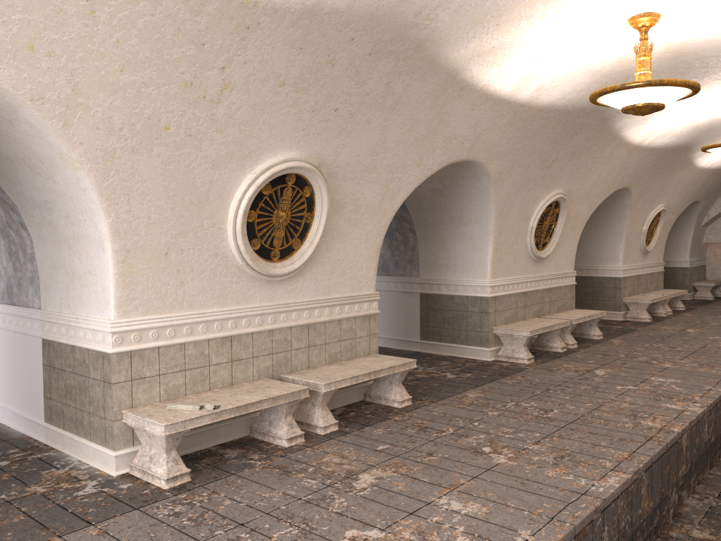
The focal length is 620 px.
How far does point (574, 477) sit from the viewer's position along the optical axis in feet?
15.8

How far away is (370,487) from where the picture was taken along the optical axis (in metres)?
4.64

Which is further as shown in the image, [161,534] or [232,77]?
[232,77]

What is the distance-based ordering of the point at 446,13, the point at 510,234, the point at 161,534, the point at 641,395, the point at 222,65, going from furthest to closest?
the point at 510,234
the point at 641,395
the point at 446,13
the point at 222,65
the point at 161,534

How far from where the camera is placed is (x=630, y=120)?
976cm

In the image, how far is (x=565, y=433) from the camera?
5898 millimetres

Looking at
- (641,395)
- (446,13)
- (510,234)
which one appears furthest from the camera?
(510,234)

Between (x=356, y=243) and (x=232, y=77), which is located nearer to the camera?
(x=232, y=77)

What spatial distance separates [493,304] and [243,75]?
5882mm

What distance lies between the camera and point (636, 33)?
6598 millimetres

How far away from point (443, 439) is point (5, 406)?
4429 millimetres

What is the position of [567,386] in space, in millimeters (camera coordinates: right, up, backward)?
(2587, -1445, -7791)

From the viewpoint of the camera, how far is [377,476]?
487 centimetres

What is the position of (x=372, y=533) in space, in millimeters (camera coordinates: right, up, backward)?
(73, -1649, -3916)

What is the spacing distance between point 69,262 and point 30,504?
75.8 inches

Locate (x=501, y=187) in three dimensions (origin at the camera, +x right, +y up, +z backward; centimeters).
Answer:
(202, 118, -892)

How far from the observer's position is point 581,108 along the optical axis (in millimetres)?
8511

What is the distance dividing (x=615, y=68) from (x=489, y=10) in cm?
284

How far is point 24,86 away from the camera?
3899 millimetres

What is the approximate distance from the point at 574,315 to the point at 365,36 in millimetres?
7332

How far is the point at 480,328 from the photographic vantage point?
9.57 meters

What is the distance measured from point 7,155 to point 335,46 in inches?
108

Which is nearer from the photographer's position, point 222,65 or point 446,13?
point 222,65
